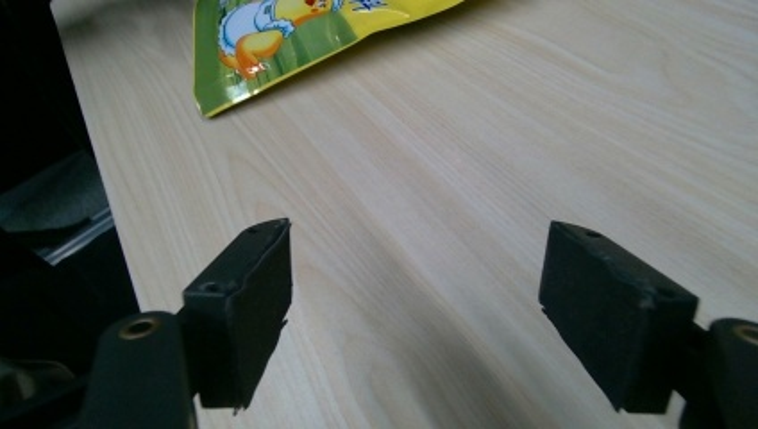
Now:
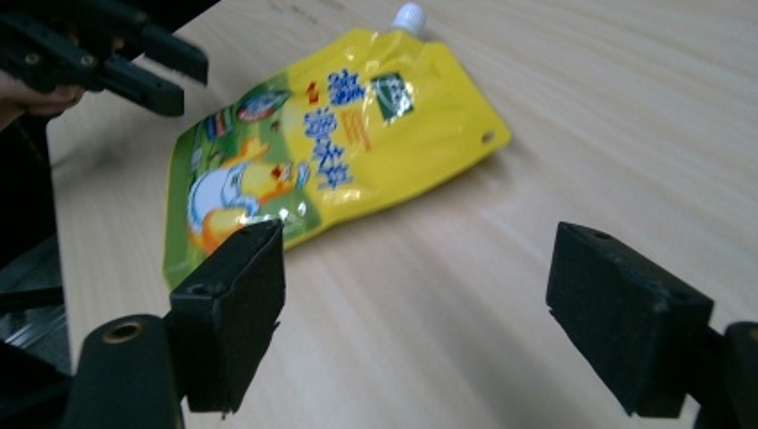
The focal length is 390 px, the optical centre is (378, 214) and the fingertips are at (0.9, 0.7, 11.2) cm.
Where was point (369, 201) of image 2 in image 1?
[402, 19]
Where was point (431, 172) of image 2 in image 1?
out of view
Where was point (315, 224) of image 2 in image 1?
[351, 39]
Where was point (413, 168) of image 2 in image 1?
out of view
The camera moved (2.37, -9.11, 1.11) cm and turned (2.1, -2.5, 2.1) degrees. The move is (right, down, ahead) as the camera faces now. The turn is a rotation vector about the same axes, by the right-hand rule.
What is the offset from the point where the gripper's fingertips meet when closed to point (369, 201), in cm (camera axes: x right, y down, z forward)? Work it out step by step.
Same point in image 1: (402, 19)
Lens distortion: small
Without the rotation = (402, 19) rotated by (-2.1, 2.5, -2.1) degrees = (412, 35)
Shift in y = 35 - 201 = -166 px
Pixels from centre = 35 - 214 = -179 px
Depth = (focal length · move down - pixels from centre · move ahead) / shift = (390 · (-9.11) - (-179) · 1.11) / (-166) = (-3552.9 - (-198.69)) / (-166) = -3354.21 / (-166) = 20.2 cm
Right of the camera = (x - centre x) · depth / focal length = (369 - 378) · 20.2 / 390 = -0.5 cm
Down from the camera = (y - centre y) · depth / focal length = (201 - 214) · 20.2 / 390 = -0.7 cm
From the fingertips = (right, down, depth) - fingertips = (-0.5, -0.7, 20.2) - (0.9, 0.7, 11.2) = (-1.4, -1.4, 9.0) cm
Is that point where the fingertips would close? no
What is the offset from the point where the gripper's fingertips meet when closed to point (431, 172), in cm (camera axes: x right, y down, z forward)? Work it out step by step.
Same point in image 1: out of view, so can't triangulate
Estimated depth ≈ 19.6 cm
Right of the camera = (x - centre x) · depth / focal length = (431 - 378) · 19.6 / 390 = 2.7 cm
Down from the camera = (y - centre y) · depth / focal length = (172 - 214) · 19.6 / 390 = -2.1 cm
From the fingertips = (right, down, depth) - fingertips = (2.7, -2.1, 19.6) - (0.9, 0.7, 11.2) = (1.8, -2.8, 8.4) cm
Is that point where the fingertips would close? no
